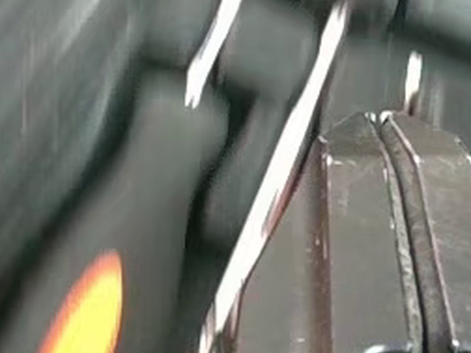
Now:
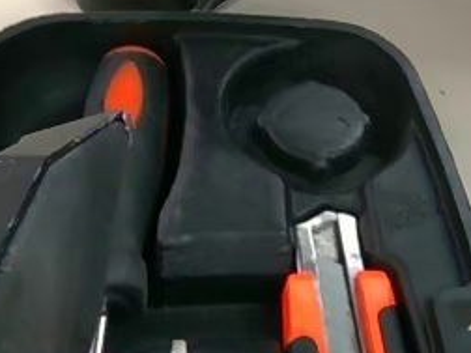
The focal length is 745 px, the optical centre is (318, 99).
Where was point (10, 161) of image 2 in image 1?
on the gripper
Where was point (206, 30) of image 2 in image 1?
out of view
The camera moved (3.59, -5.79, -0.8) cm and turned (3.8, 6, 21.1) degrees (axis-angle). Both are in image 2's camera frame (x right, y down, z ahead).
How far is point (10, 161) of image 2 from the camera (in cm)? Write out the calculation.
Same point in image 1: it moves with the camera, so can't triangulate
Estimated depth: about 7.7 cm
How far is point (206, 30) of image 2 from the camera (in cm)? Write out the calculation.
Same point in image 1: out of view, so can't triangulate
Estimated depth: about 24.2 cm
